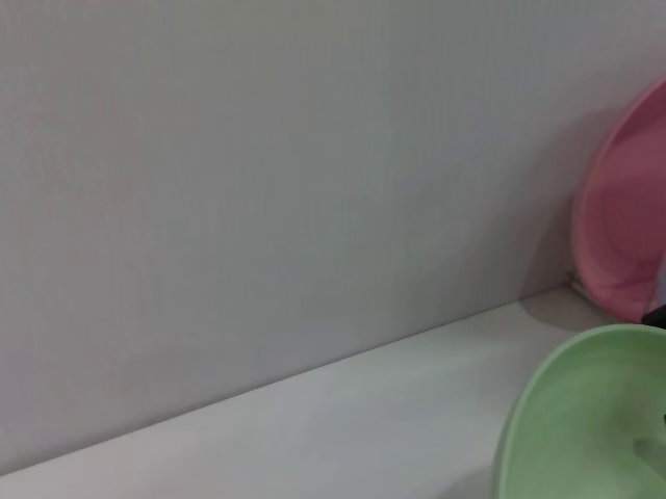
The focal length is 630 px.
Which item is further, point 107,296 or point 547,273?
point 547,273

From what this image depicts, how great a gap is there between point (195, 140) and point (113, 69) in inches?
2.11

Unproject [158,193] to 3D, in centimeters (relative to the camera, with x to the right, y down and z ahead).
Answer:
(-8.9, -3.1, 34.0)

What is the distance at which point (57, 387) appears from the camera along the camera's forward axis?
38.5cm

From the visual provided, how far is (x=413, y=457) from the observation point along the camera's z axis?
1.311 feet

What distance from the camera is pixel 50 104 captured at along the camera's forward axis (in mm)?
293

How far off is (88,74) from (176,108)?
4.3cm

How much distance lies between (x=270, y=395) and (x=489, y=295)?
191mm

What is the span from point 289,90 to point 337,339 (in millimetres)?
197

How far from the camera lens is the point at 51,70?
0.936 feet

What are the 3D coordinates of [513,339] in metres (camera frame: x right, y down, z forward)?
(0.143, 0.067, 0.485)

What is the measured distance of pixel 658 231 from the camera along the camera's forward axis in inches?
18.64

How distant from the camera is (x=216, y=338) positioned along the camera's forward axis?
1.355ft

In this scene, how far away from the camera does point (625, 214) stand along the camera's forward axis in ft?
1.520

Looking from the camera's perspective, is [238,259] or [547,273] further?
[547,273]

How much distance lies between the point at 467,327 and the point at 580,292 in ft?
0.355

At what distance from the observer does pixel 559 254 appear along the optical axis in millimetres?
516

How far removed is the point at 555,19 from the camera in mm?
381

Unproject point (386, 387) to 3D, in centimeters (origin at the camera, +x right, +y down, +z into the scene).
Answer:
(4.3, 9.6, 45.1)

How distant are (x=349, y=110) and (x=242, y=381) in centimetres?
20.5
